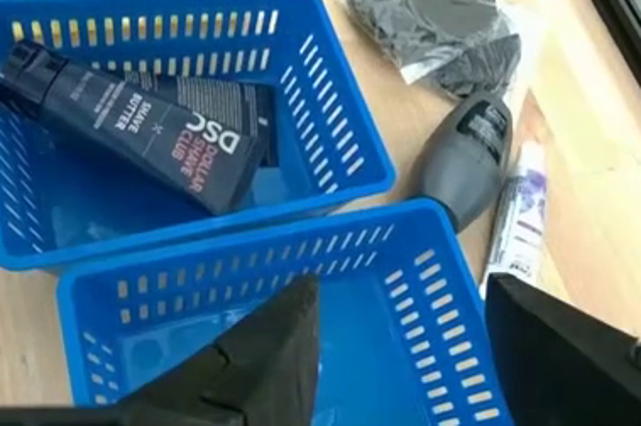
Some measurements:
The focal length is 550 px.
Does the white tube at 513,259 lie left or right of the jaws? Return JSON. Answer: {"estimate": "right"}
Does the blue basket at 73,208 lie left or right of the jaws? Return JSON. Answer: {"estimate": "left"}
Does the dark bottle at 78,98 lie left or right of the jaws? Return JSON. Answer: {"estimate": "left"}
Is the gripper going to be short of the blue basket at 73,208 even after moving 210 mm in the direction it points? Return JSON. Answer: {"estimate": false}
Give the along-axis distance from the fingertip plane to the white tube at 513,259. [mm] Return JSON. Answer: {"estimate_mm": 176}
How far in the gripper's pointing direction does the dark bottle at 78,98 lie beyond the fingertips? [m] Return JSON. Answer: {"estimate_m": 0.112}
